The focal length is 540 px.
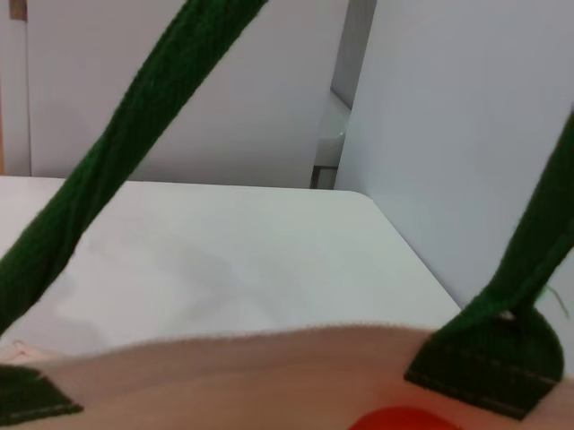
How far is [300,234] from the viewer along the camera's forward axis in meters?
0.66

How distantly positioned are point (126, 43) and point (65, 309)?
36.5 centimetres

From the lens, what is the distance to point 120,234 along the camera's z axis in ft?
1.95

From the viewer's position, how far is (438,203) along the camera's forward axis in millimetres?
650

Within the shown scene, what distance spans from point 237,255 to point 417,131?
0.953 feet

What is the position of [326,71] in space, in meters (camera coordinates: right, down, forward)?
(0.049, -0.216, 0.810)

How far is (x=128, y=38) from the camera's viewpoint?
2.248ft

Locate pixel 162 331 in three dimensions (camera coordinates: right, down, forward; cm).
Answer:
(-11.2, 9.8, 46.7)

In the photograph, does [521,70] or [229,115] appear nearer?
[521,70]

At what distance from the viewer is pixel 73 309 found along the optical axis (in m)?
0.48

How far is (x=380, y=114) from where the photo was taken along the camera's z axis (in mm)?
798

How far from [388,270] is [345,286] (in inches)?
2.90

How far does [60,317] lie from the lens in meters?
0.47

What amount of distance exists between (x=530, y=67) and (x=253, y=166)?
44.3 cm

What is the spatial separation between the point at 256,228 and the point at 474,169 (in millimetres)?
255

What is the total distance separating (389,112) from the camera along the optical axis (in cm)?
77.1

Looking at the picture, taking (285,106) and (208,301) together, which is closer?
(208,301)

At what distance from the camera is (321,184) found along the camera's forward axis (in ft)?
3.12

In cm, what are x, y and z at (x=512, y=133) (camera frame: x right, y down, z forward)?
(21.1, -7.9, 52.6)

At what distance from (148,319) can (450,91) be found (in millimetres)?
417
